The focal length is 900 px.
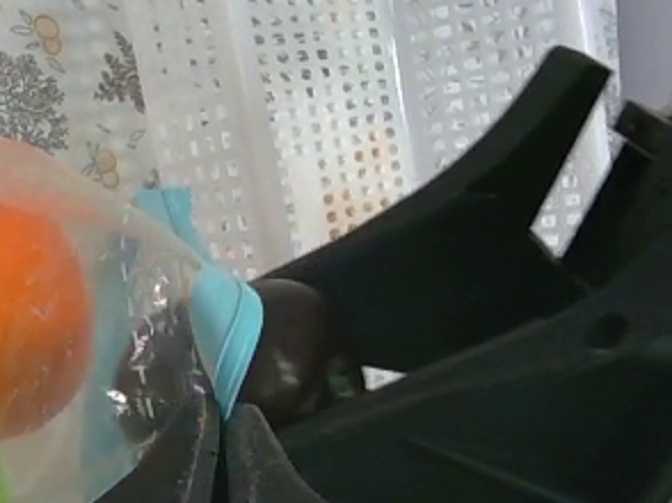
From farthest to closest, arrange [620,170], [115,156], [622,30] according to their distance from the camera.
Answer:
[622,30]
[115,156]
[620,170]

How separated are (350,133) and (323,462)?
1.084 ft

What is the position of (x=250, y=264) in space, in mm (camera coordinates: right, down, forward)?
(-31, 5, 326)

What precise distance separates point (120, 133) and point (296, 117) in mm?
110

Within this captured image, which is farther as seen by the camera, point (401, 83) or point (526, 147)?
point (401, 83)

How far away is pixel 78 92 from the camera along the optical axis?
14.78 inches

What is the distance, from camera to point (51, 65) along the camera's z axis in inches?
14.42

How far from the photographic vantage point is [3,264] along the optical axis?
239mm

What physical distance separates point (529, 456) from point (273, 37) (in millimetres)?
319

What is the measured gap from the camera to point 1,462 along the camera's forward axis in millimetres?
226

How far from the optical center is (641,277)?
0.185 m

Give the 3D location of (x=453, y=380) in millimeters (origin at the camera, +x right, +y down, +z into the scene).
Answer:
(24, 27, 187)

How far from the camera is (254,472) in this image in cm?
10.6

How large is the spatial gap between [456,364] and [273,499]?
99 mm

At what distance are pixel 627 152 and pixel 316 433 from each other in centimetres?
11.7

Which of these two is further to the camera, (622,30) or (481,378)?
(622,30)

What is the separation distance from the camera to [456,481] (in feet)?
0.644

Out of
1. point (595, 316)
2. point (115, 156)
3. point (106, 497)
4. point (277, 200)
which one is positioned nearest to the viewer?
point (106, 497)

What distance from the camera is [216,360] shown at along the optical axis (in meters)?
0.146

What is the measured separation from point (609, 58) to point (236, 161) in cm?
53.8

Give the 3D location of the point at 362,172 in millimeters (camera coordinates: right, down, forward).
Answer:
(14, -43, 510)

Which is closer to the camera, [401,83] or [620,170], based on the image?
[620,170]

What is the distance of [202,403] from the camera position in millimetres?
137
